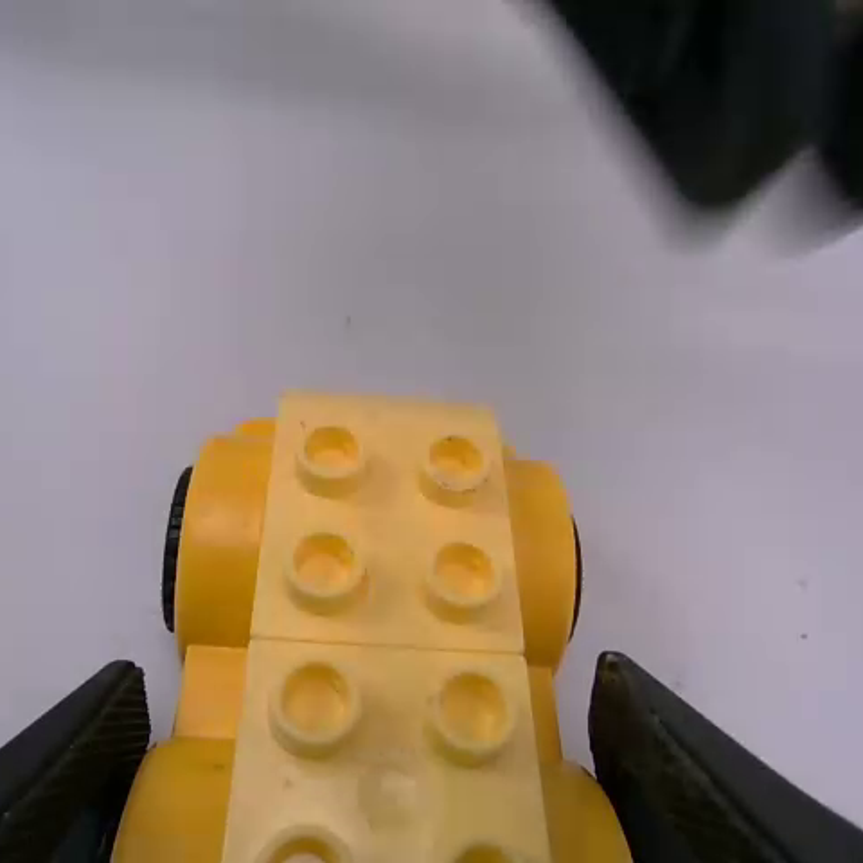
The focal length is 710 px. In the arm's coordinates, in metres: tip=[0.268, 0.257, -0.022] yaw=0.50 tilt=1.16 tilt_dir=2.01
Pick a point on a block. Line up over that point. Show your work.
Block: pixel (380, 754)
Going straight down, the gripper lands at: (365, 698)
Error right in the picture: about -0.001 m
Error up in the picture: about -0.012 m
Picture right, in the arm's axes = (cos(yaw), sin(yaw)) = (cos(0.50), sin(0.50)) = (0.878, 0.479)
Picture up, in the arm's axes = (-sin(yaw), cos(yaw)) = (-0.479, 0.878)
Move = error right * picture right + error up * picture up = -0.001 * (0.878, 0.479) + (-0.012) * (-0.479, 0.878) = (0.005, -0.011) m
Target = tip + move = (0.268, 0.257) + (0.005, -0.011) = (0.273, 0.246) m
Length of the move = sqrt(0.005^2 + (-0.011)^2) = 0.012 m
Lined up to begin with (within 0.02 m)? 0.012 < 0.02, so yes
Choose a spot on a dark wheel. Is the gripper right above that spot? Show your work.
Dark wheel: pixel (168, 610)
Going straight down, the gripper lands at: (365, 698)
Error right in the picture: about -0.029 m
Error up in the picture: about 0.015 m
Picture right, in the arm's axes = (cos(yaw), sin(yaw)) = (cos(0.50), sin(0.50)) = (0.878, 0.479)
Picture up, in the arm's axes = (-sin(yaw), cos(yaw)) = (-0.479, 0.878)
Move = error right * picture right + error up * picture up = -0.029 * (0.878, 0.479) + 0.015 * (-0.479, 0.878) = (-0.033, -0.001) m
Target = tip + move = (0.268, 0.257) + (-0.033, -0.001) = (0.235, 0.256) m
Length of the move = sqrt((-0.033)^2 + (-0.001)^2) = 0.033 m
Lined up (within 0.02 m)? 0.033 >= 0.02, so no
